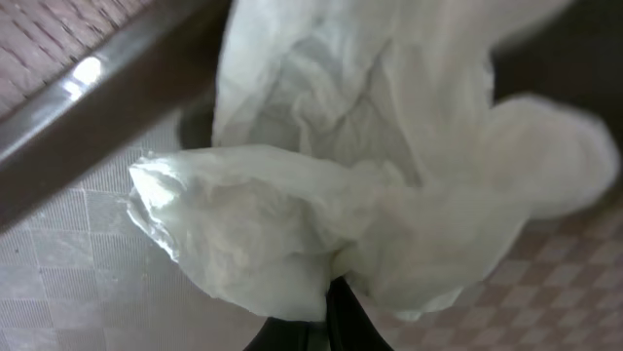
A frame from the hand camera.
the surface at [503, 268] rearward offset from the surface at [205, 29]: 5.7cm
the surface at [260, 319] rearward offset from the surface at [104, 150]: 4.0cm
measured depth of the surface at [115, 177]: 7.3cm
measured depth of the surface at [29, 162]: 6.8cm
